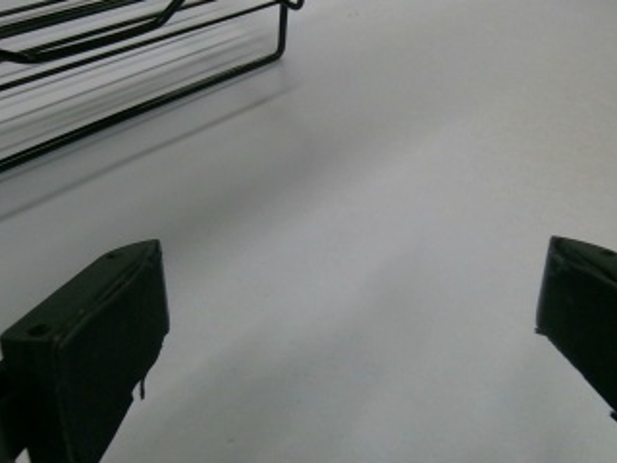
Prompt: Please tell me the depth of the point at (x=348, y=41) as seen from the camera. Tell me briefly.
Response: Roughly 25.3cm.

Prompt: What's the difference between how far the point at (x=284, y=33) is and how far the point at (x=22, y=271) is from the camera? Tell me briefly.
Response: Around 8.5cm deeper.

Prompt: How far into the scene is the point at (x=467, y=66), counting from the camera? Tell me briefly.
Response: Roughly 24.4cm.

